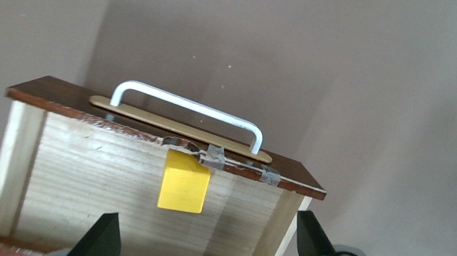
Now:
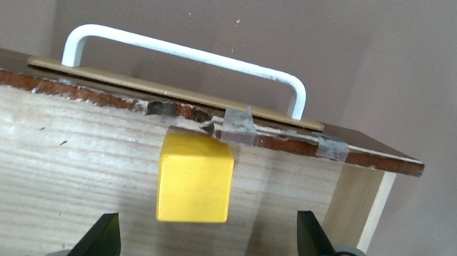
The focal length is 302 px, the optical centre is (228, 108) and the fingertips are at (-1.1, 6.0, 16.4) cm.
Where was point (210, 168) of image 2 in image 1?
[195, 179]
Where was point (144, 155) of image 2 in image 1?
[152, 162]
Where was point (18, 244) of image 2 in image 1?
[59, 210]
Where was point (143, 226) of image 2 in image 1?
[144, 209]
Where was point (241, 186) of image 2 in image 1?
[214, 190]
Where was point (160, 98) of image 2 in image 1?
[169, 133]
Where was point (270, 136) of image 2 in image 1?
[233, 166]
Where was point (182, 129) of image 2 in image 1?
[180, 152]
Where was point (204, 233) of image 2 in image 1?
[184, 218]
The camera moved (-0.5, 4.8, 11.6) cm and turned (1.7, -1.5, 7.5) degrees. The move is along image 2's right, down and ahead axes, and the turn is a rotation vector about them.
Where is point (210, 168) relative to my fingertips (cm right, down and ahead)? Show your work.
In image 1: (195, 179)
Lens distortion: small
Corrected for the turn = (195, 179) rotated by (-1.7, 1.5, -7.5) degrees = (213, 192)
Parallax in y = 192 - 168 = 24 px
Pixels from centre = 192 - 108 = 84 px
Depth = (focal length · move down - pixels from centre · move ahead) / parallax = (302 · 4.8 - 84 · 11.6) / 24 = (1449.6 - 974.4) / 24 = 475.2 / 24 = 19.8 cm
Right of the camera = (x - centre x) · depth / focal length = (210 - 228) · 19.8 / 302 = -1.2 cm
Down from the camera = (y - centre y) · depth / focal length = (168 - 108) · 19.8 / 302 = 3.9 cm
From the fingertips = (right, down, depth) - fingertips = (-1.2, 3.9, 19.8) - (-1.1, 6.0, 16.4) = (-0.1, -2.1, 3.4) cm
Between the fingers? no
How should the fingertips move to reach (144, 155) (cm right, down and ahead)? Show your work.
In image 1: (152, 162)
Lens distortion: small
Corrected for the turn = (152, 162) rotated by (-1.7, 1.5, -7.5) degrees = (168, 180)
Parallax in y = 180 - 155 = 25 px
Pixels from centre = 180 - 108 = 72 px
Depth = (focal length · move down - pixels from centre · move ahead) / parallax = (302 · 4.8 - 72 · 11.6) / 25 = (1449.6 - 835.2) / 25 = 614.4 / 25 = 24.6 cm
Right of the camera = (x - centre x) · depth / focal length = (144 - 228) · 24.6 / 302 = -6.8 cm
Down from the camera = (y - centre y) · depth / focal length = (155 - 108) · 24.6 / 302 = 3.8 cm
From the fingertips = (right, down, depth) - fingertips = (-6.8, 3.8, 24.6) - (-1.1, 6.0, 16.4) = (-5.7, -2.2, 8.2) cm
Between the fingers? no
